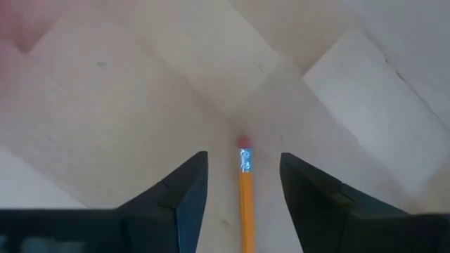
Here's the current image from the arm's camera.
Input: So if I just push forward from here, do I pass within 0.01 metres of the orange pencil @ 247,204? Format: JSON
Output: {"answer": false}
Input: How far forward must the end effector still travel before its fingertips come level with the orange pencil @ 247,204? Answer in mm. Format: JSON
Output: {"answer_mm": 14}
